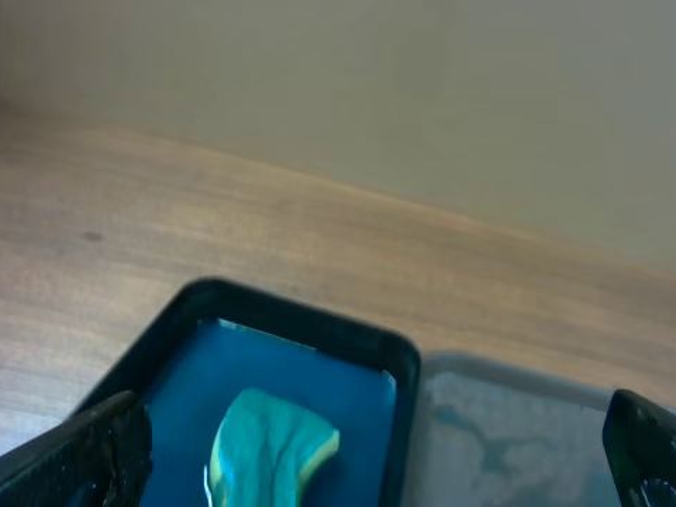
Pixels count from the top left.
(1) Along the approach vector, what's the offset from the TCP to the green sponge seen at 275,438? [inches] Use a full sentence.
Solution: Along the tool axis, the green sponge seen at 275,438 sits beyond the tool tip by 4.8 inches.
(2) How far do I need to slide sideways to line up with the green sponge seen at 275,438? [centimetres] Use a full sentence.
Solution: Measured left/right from the fingertips, the green sponge seen at 275,438 sits 6.1 centimetres left.
